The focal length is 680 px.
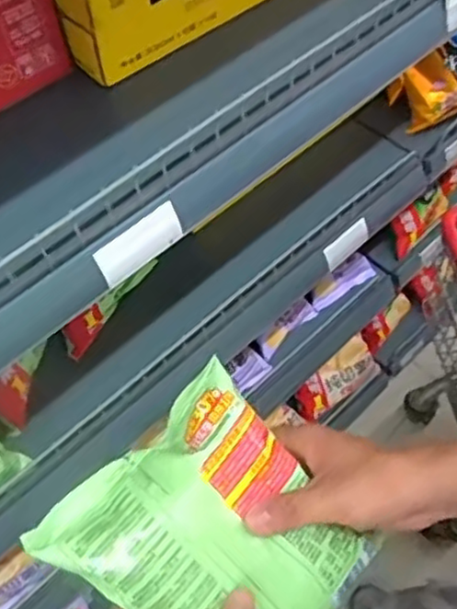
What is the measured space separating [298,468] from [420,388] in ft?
3.627

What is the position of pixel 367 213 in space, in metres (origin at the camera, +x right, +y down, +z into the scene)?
(0.188, -0.124, 0.912)

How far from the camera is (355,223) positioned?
907 mm

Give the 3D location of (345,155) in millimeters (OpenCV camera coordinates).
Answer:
(162, -207, 927)

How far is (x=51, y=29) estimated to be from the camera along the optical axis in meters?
0.605

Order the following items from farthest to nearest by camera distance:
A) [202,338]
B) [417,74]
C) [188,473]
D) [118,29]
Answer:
1. [417,74]
2. [202,338]
3. [118,29]
4. [188,473]

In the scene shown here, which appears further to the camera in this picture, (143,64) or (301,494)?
(143,64)

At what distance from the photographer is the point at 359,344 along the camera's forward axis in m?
1.342

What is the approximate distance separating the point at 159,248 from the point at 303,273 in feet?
1.149

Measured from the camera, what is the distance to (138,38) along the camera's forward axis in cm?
62.2

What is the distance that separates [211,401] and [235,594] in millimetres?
112

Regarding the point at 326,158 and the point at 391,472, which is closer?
the point at 391,472

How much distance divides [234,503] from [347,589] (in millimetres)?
1047

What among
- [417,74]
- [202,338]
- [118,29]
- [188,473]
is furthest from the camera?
[417,74]

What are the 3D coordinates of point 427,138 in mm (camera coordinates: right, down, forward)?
(281, -236, 942)

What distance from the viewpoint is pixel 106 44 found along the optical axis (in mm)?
594

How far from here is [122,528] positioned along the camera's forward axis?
1.361 feet

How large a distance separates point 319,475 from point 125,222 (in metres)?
0.248

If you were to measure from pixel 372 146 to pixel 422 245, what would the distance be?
30.5 cm

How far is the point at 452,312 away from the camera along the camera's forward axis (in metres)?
1.034

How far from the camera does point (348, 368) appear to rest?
4.377 ft

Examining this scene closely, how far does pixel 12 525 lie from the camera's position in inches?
30.28

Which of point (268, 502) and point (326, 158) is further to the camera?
point (326, 158)
